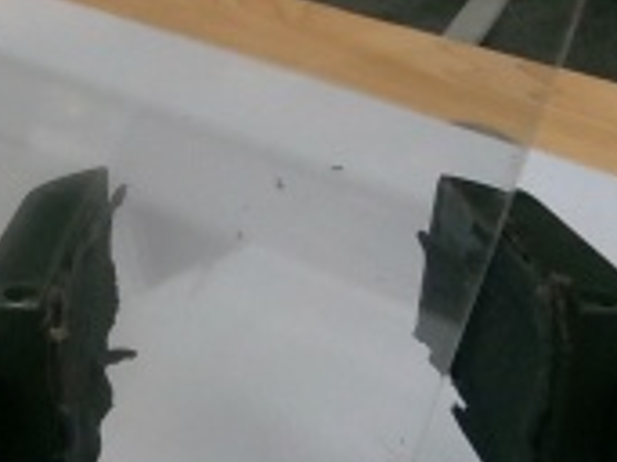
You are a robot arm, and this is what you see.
Guess how far the spot at pixel (597, 84) is from the lens. 381 millimeters
Figure out whether the spot at pixel (611, 110) or the spot at pixel (597, 362) is nearer the camera. the spot at pixel (597, 362)
Tell me the distance between the spot at pixel (611, 110) and the spot at pixel (568, 142). 35 millimeters
Answer this for the image: the spot at pixel (607, 200) closer to the camera than the spot at pixel (568, 142)? yes
